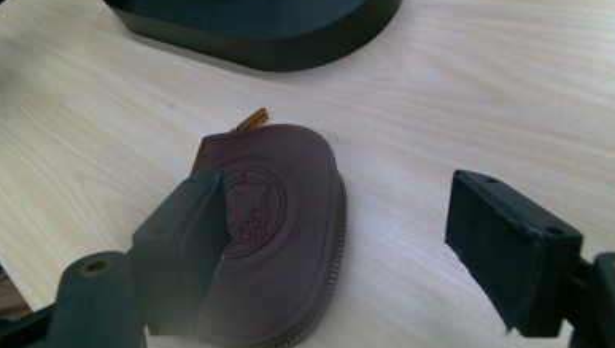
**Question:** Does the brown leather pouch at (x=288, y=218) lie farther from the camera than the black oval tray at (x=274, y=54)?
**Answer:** No

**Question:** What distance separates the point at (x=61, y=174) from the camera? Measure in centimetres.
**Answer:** 25.4 centimetres

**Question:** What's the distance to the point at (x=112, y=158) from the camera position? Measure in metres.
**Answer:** 0.247 metres

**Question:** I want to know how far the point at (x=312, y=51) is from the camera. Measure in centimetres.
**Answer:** 22.5 centimetres

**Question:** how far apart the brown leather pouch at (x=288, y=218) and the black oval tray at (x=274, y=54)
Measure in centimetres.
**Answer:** 12.3 centimetres

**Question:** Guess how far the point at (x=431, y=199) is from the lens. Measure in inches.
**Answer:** 6.8 inches

